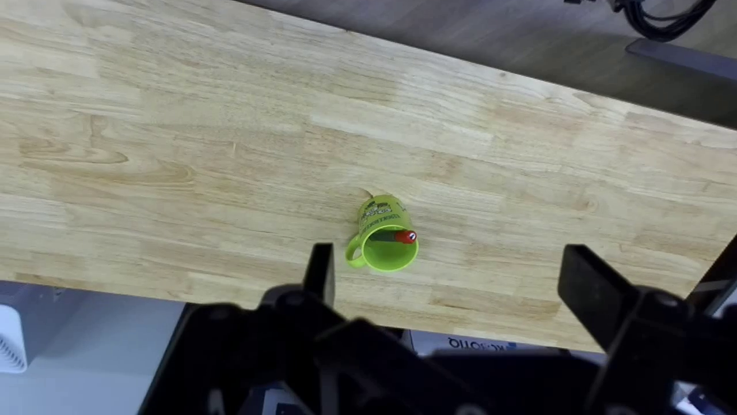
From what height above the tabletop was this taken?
It's 61.0 centimeters up.
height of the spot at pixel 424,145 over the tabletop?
Its height is 0.0 centimeters.
